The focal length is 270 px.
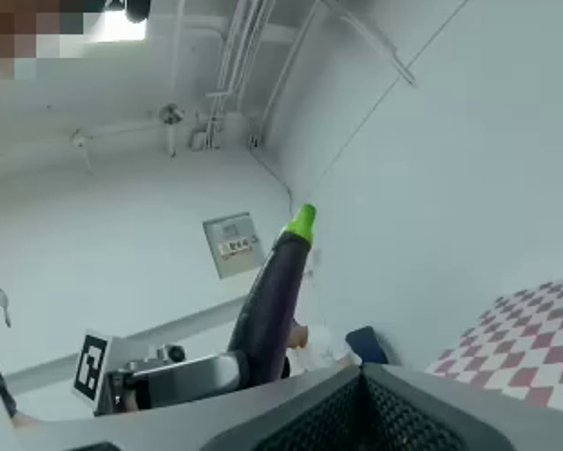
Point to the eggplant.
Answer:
(272,297)

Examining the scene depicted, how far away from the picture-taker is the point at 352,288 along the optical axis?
6.771ft

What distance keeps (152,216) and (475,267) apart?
226.7 cm

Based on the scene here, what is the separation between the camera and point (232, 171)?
2.589 m

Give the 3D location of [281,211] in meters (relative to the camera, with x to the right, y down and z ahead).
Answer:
(-0.003, -0.132, 2.540)

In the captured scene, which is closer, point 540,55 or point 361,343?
point 540,55

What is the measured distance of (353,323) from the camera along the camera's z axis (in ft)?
7.088

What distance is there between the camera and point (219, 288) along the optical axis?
2.121 meters

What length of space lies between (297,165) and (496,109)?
1769 millimetres

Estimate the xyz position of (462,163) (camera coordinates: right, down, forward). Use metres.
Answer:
(0.796, -0.290, 1.032)

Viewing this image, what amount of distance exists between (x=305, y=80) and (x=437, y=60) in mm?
1221

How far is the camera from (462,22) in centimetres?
85.2

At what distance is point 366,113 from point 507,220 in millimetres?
1030

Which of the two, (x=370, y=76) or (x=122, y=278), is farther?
(x=122, y=278)

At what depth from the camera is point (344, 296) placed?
2195 millimetres

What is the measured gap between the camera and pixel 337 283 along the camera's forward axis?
7.376 ft

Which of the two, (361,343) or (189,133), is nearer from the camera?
(361,343)

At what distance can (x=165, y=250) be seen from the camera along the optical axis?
2.138m
